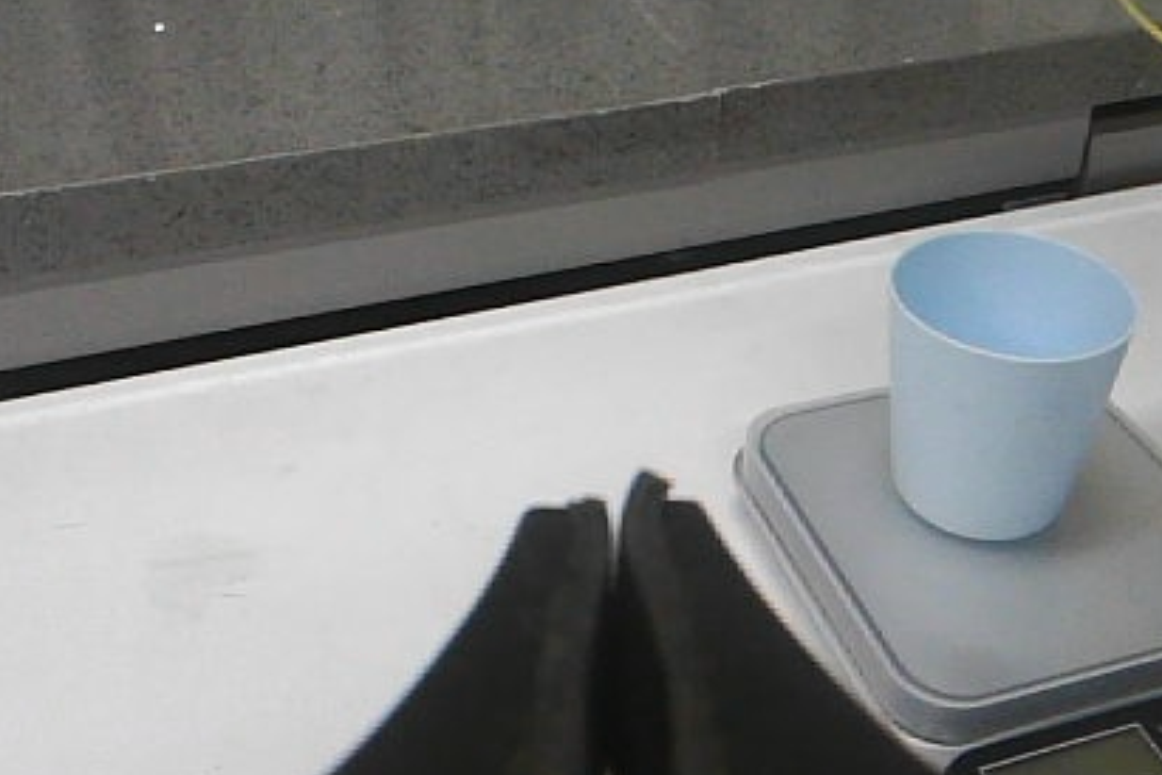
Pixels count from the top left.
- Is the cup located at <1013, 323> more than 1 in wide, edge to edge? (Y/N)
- Y
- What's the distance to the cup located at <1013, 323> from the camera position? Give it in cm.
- about 46.7 cm
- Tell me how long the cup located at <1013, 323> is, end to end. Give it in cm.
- about 10.0 cm
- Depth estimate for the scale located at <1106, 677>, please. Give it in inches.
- about 16.4 in
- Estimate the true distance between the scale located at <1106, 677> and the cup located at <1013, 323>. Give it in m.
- about 0.116 m
